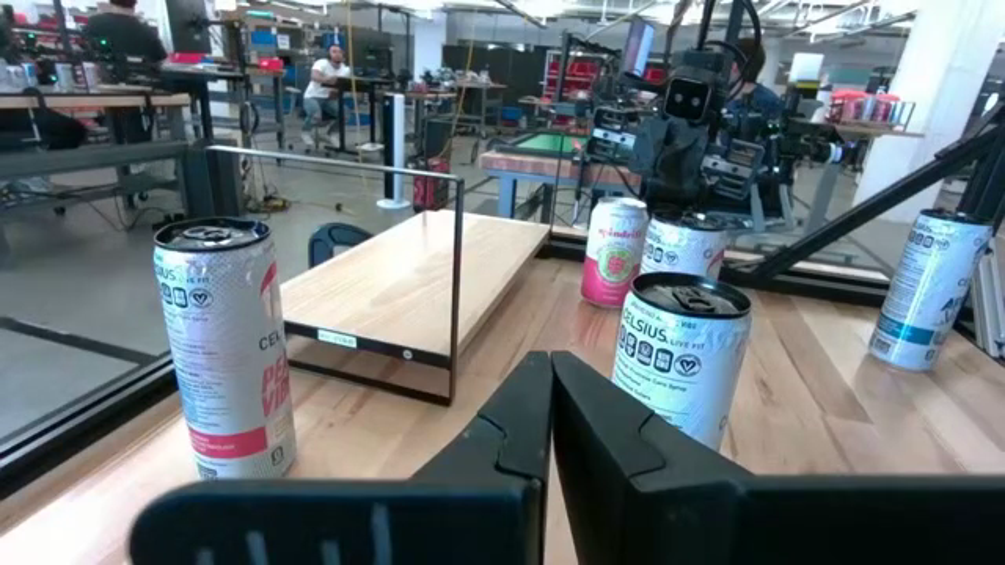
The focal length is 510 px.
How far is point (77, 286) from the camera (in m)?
2.470
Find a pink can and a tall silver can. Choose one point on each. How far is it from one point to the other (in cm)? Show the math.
Pink can: pixel (619, 220), depth ~ 56.2 cm
Tall silver can: pixel (950, 236), depth ~ 46.7 cm
Offset across the image ~ 28.9 cm
Depth offset = 56.2 - 46.7 = 9.5 cm
Straight-line distance = sqrt(offset across the image**2 + depth offset**2) = sqrt(28.9**2 + 9.5**2) = 30.4 cm
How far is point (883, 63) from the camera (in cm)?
415.8
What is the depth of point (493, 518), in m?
0.035
